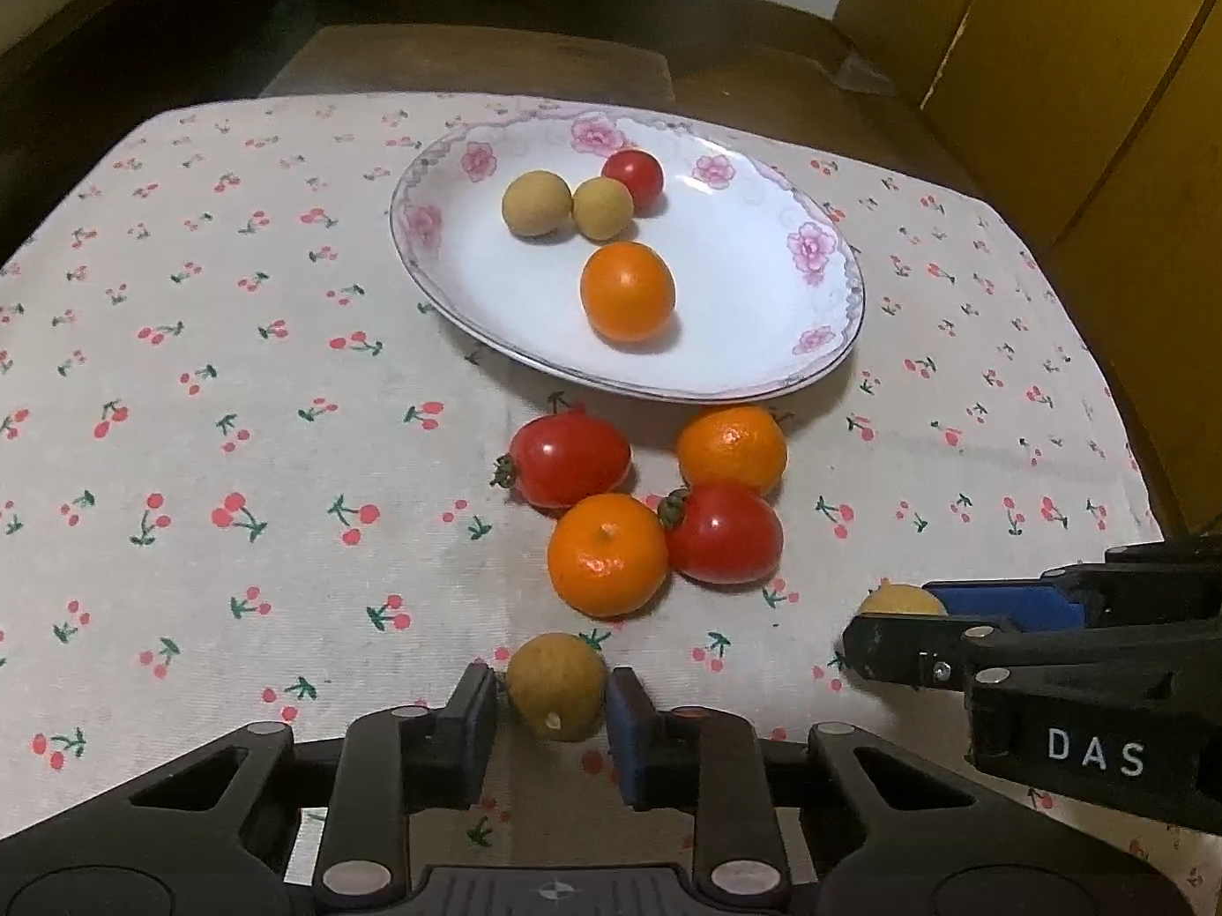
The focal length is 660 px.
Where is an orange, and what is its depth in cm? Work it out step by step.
Pixel: (629, 291)
Edge pixels: (578, 294), (675, 294)
Apparent size = 675 − 578 = 97 px
Real size ≈ 3.4 cm
Distance from the camera = focal length × real size / apparent size = 660 × 3.4 / 97 = 23.1 cm
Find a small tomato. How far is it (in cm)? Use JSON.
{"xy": [633, 176], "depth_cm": 25.7}
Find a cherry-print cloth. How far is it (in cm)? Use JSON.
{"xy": [161, 430], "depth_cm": 19.3}
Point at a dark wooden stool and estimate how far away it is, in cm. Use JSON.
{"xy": [470, 60], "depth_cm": 37.2}
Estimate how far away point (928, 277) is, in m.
0.299
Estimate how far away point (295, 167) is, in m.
0.278
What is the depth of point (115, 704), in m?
0.151
